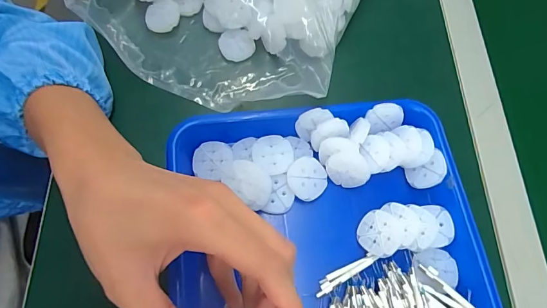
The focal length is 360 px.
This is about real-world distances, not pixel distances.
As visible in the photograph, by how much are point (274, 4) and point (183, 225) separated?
26.3 centimetres

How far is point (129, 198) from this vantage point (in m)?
0.20

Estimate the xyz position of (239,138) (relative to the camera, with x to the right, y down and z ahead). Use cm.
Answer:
(-3.1, -1.4, 32.6)

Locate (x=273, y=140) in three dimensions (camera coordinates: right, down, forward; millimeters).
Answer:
(0, -12, 319)

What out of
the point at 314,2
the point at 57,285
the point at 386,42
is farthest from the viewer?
the point at 386,42

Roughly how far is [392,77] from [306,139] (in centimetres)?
13.1

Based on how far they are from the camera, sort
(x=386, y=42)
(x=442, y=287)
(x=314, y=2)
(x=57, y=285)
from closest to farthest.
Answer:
(x=442, y=287) → (x=57, y=285) → (x=314, y=2) → (x=386, y=42)

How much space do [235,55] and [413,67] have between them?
19.0 cm

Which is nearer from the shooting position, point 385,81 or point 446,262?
point 446,262

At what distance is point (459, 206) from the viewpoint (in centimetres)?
30.5

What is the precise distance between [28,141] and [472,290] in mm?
381

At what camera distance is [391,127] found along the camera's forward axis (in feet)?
1.09

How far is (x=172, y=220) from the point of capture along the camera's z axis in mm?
186

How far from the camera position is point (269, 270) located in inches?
7.11

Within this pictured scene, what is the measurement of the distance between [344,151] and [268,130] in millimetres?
71

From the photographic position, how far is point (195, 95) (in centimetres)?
35.0

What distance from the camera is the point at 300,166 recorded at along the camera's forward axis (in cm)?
31.0

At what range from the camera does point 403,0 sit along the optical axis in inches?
16.03

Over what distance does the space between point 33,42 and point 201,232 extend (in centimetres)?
22.5

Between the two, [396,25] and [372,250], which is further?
[396,25]

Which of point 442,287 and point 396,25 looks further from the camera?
point 396,25

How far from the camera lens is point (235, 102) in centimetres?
35.2

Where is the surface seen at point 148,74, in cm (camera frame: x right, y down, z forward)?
(-12.3, -7.9, 35.6)
